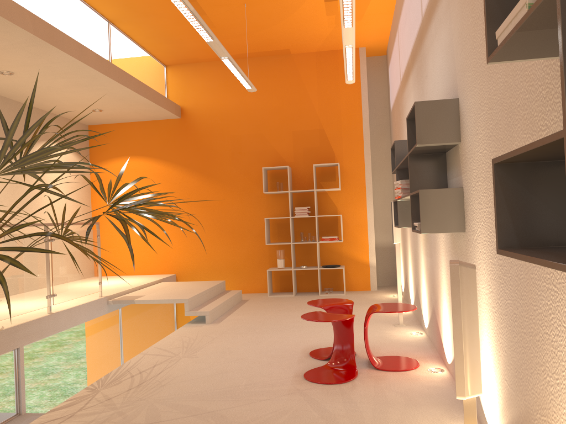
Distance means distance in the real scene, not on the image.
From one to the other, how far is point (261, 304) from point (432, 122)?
4549 millimetres

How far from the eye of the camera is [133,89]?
6.43 m

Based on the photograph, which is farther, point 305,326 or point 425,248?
point 305,326

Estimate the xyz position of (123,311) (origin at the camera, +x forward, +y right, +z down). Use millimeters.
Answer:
(6382, -2076, 1299)

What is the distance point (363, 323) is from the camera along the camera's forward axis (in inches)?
211

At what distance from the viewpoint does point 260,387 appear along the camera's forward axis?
3467 mm

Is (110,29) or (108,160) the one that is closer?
(110,29)

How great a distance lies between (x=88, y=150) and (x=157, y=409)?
247 inches

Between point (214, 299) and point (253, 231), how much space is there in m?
1.72

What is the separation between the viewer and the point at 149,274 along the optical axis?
8.24 metres

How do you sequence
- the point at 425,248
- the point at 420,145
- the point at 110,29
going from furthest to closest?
the point at 110,29
the point at 425,248
the point at 420,145

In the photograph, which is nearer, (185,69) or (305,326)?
(305,326)

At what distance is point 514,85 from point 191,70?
22.9ft

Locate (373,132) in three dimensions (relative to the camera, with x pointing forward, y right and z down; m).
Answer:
(8.22, 1.51, -1.34)

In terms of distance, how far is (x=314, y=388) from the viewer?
3.39 m

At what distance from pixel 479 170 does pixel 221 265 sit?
602 centimetres

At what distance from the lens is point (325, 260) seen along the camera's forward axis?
7811 mm

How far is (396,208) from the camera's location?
16.0 ft

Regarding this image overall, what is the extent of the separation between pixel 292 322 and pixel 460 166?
325 centimetres

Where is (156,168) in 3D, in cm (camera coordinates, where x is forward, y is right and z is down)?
(824, -213, -73)

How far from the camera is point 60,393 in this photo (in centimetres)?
497

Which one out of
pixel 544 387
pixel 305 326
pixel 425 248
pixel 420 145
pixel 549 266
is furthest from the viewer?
pixel 305 326

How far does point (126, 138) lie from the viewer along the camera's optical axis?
8320 mm
